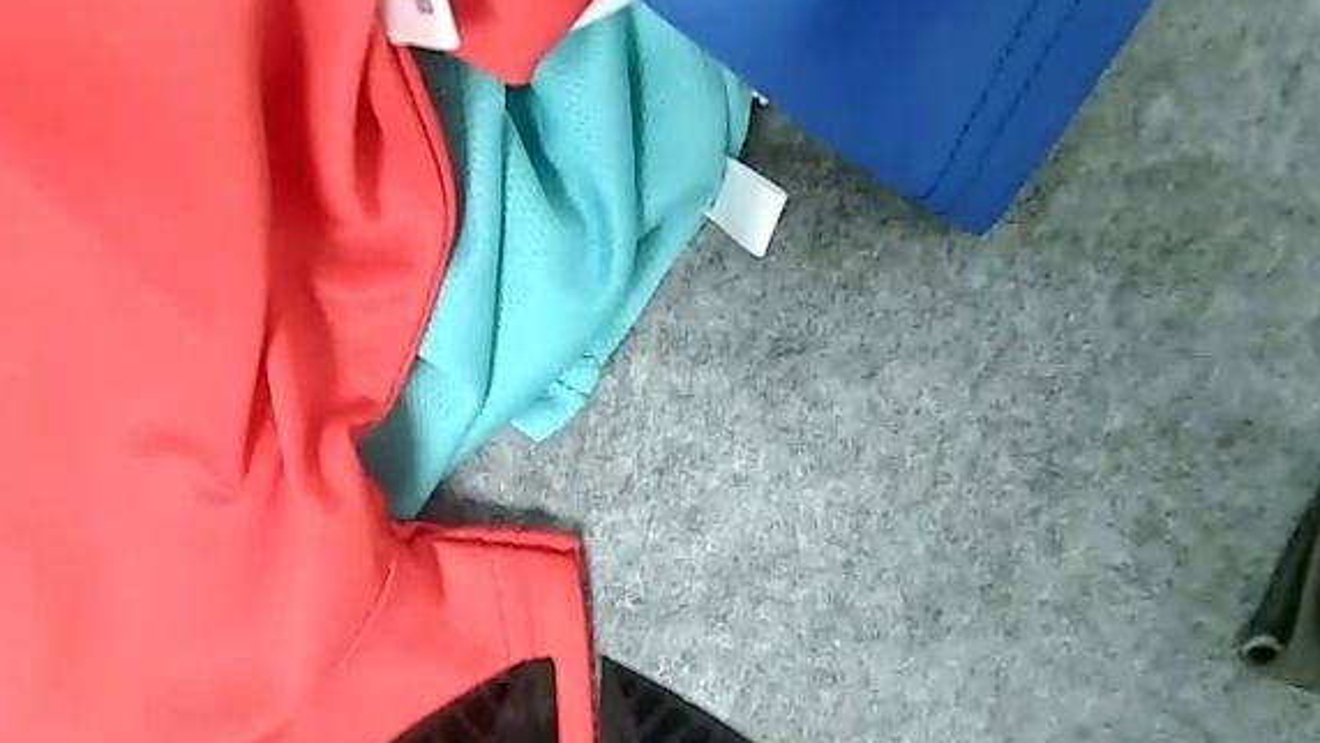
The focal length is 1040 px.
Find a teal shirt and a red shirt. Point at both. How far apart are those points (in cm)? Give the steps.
Teal shirt: at (573, 213), depth ≈ 17.2 cm
Red shirt: at (116, 421), depth ≈ 17.5 cm
Difference across the image ≈ 8.4 cm
Depth difference = 17.5 − 17.2 = 0.3 cm
Total distance = √(difference across the image² + depth difference²) = √(8.4² + 0.3²) = 8.4 cm
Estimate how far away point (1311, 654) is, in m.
0.221
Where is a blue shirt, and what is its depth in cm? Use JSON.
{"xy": [921, 47], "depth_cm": 16.7}
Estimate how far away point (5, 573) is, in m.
0.190
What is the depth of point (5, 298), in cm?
16.3
